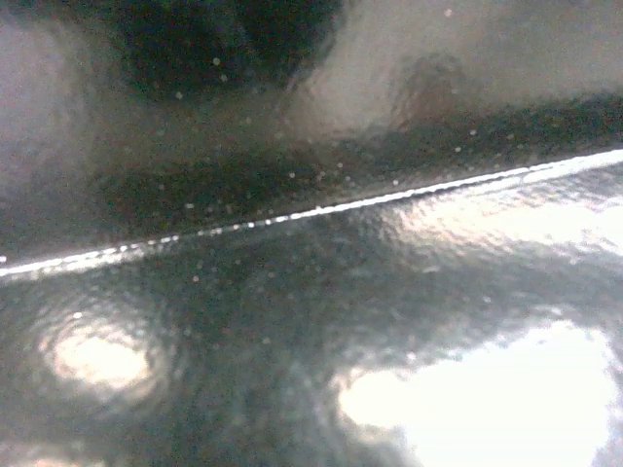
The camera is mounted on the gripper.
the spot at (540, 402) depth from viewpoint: 2.6 cm
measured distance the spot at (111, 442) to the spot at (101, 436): 0.1 cm
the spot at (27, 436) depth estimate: 2.6 cm
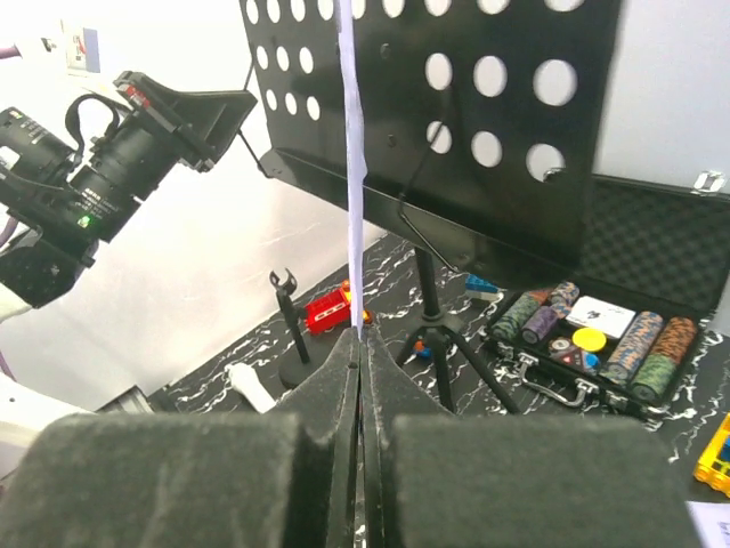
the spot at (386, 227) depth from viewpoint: 36.6 cm
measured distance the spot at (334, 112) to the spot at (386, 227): 12.5 cm
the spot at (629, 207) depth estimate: 72.4 cm
